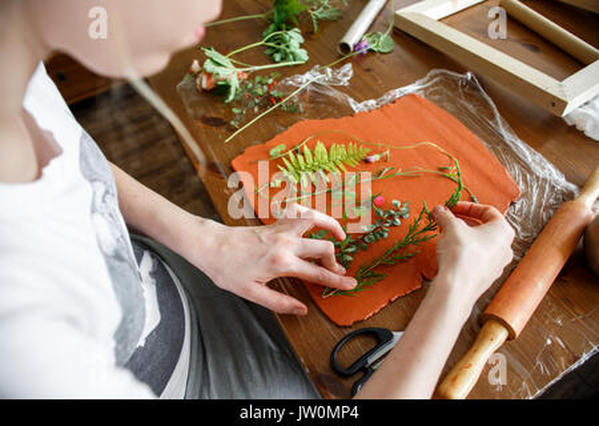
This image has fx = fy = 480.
The camera sees the scissors at a depth of 496 millimeters.
The width of the terracotta clay sheet located at x=414, y=191 is 306 millimeters.
From the viewpoint of this photo, the green leaf sprig located at x=392, y=254 is 568 millimeters away.
From where the picture was taken, the terracotta clay sheet located at x=414, y=191 is about 625 millimeters away.
